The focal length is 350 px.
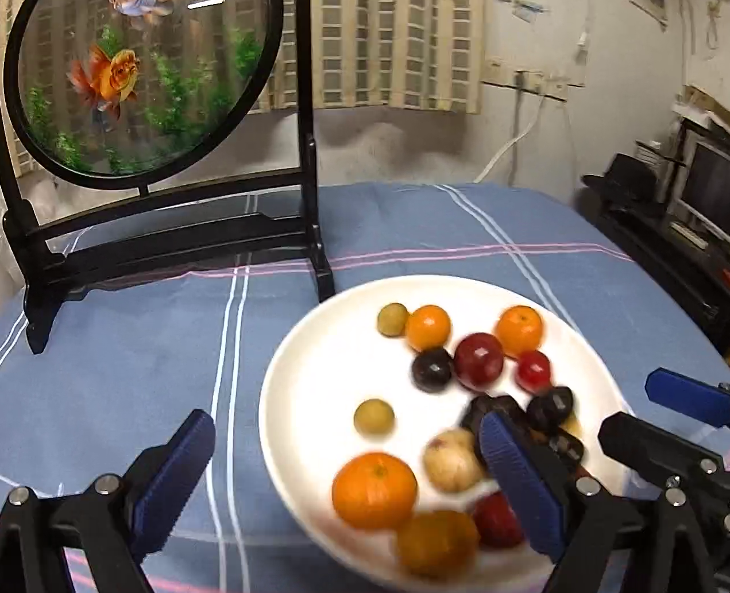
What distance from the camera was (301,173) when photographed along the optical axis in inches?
12.87

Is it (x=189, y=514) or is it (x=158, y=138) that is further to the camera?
(x=158, y=138)

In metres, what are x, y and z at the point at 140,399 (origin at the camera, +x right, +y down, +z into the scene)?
(-0.173, 0.079, 0.225)

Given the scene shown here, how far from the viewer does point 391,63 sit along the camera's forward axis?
69.9cm

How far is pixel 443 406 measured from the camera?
236mm

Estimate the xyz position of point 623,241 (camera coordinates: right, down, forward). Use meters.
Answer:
(0.825, -0.184, 0.898)

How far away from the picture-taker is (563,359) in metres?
0.26

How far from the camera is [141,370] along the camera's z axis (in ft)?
0.82

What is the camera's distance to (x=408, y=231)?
1.380 ft

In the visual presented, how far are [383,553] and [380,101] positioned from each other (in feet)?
3.03

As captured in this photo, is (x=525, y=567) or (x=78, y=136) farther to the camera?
(x=78, y=136)

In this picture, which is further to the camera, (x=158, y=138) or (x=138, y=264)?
(x=138, y=264)

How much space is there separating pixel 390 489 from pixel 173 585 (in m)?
0.14

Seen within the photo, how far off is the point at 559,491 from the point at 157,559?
207 millimetres

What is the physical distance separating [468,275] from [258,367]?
0.731 feet

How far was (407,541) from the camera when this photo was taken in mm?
134

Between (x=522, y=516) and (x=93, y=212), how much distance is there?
16.02 inches

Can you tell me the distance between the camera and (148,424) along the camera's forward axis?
0.21 metres

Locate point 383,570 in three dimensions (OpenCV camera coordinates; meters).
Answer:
(0.011, 0.124, 0.125)

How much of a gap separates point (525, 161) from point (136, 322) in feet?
3.76

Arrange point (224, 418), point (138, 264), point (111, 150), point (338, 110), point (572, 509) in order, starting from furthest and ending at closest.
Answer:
point (338, 110)
point (138, 264)
point (111, 150)
point (224, 418)
point (572, 509)

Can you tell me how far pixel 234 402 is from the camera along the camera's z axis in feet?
0.76

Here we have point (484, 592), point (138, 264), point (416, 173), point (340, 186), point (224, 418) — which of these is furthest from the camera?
point (416, 173)
